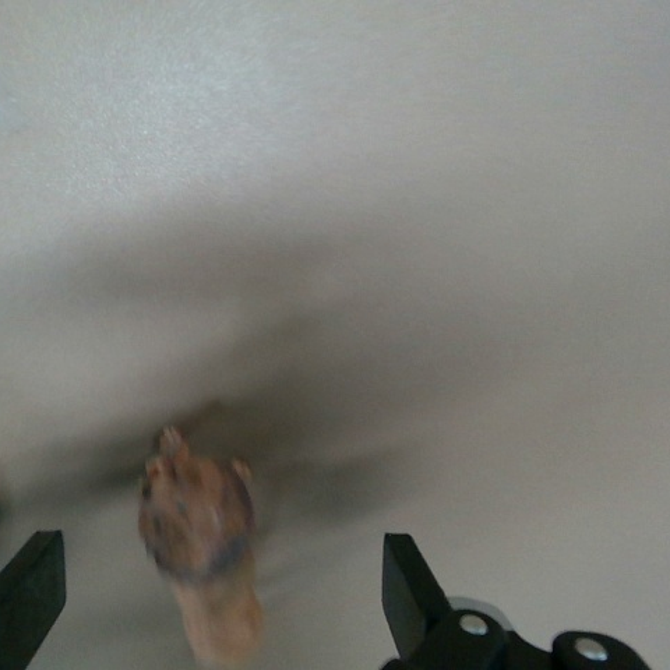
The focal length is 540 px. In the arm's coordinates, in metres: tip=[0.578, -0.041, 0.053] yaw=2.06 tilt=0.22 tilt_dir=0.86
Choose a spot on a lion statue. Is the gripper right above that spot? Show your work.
Lion statue: at (200, 545)
Spot straight below the gripper: (225, 545)
Offset right in the picture ≈ -0.007 m
Offset up in the picture ≈ 0.005 m
Picture right, in the arm's axes = (cos(yaw), sin(yaw)) = (cos(2.06), sin(2.06)) = (-0.470, 0.883)
Picture up, in the arm's axes = (-sin(yaw), cos(yaw)) = (-0.883, -0.470)
Move = offset right * picture right + offset up * picture up = -0.007 * (-0.470, 0.883) + 0.005 * (-0.883, -0.470) = (-0.001, -0.009) m
Goal = tip + move = (0.578, -0.041) + (-0.001, -0.009) = (0.577, -0.050) m
Distance to move = sqrt((-0.001)^2 + (-0.009)^2) = 0.009 m
Lined up (within 0.02 m)? 0.009 < 0.02, so yes
